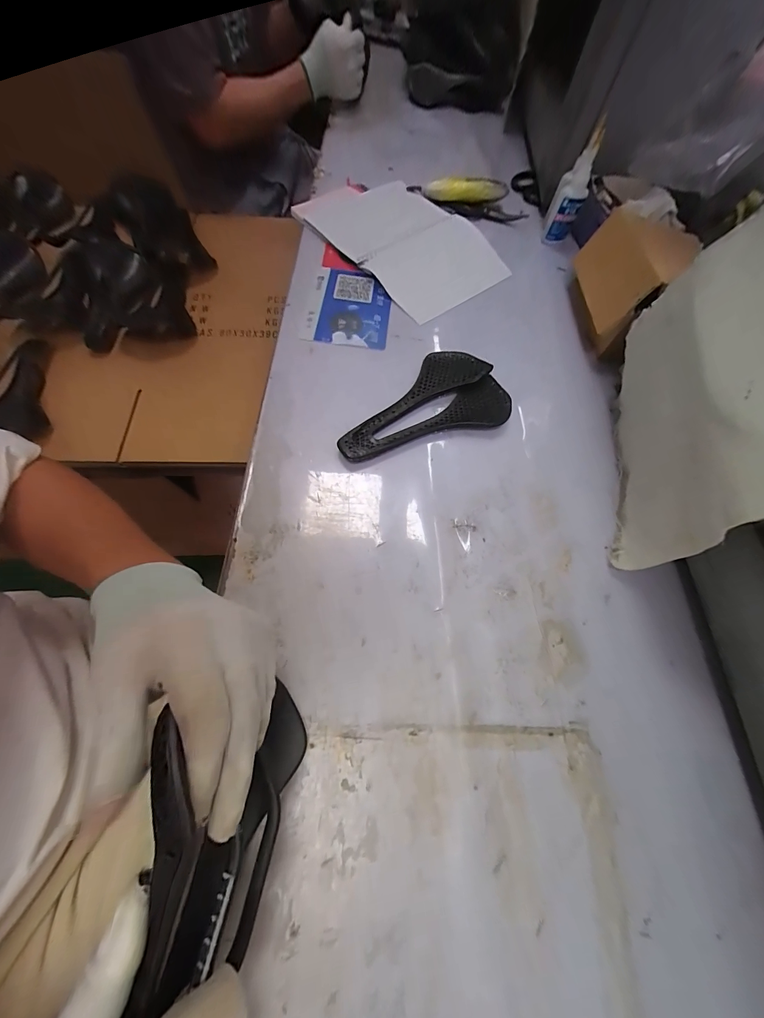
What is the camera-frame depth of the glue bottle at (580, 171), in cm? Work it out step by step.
Edge pixels: (605, 113), (550, 243)
True span parallel to the image plane ≈ 22.2 cm
Apparent span = √((605 - 550)² + (243 - 113)²) = 141 px
Focal length ≈ 340 px
Distance from the camera = focal length × true span / apparent span = 340 × 22.2 / 141 = 53.5 cm
